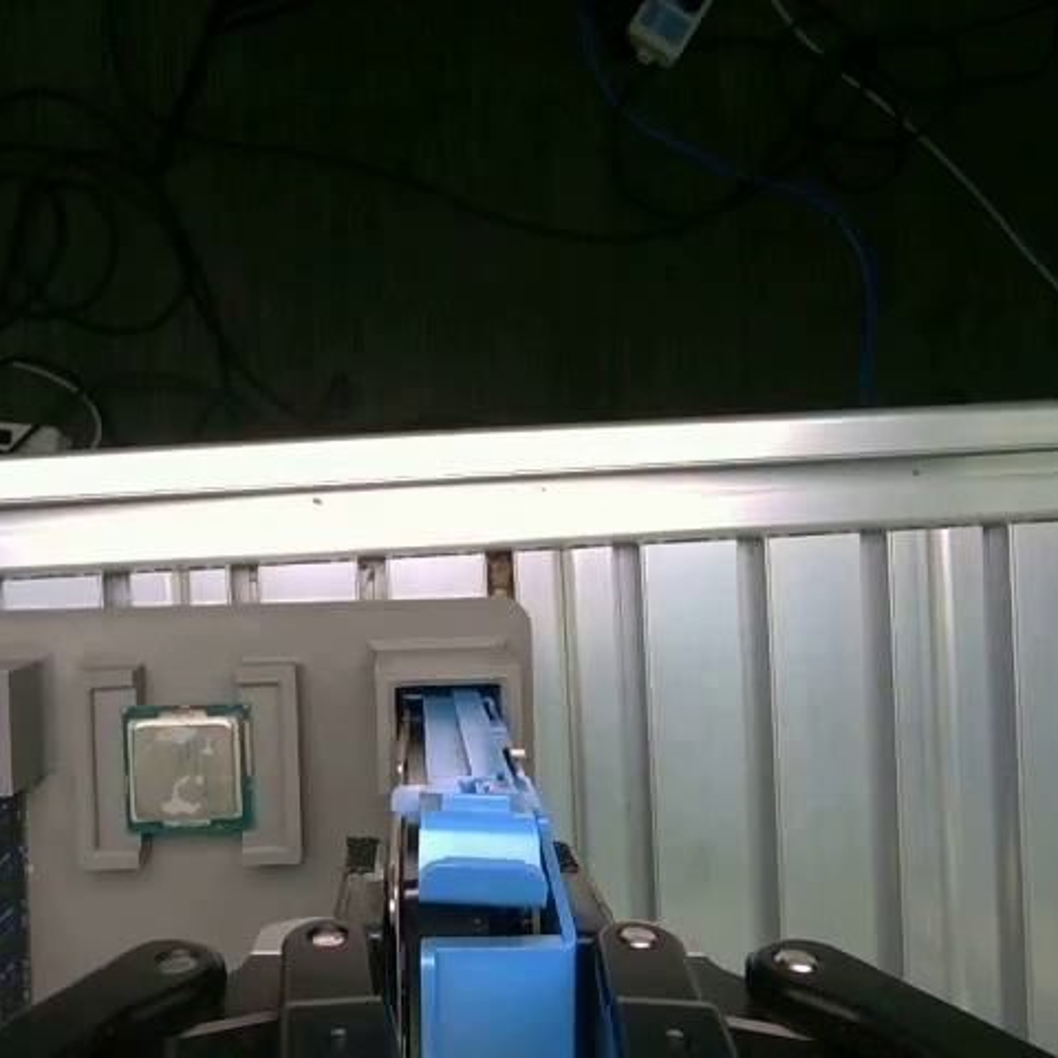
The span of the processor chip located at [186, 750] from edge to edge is 4 cm.
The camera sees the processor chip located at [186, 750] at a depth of 25 cm.
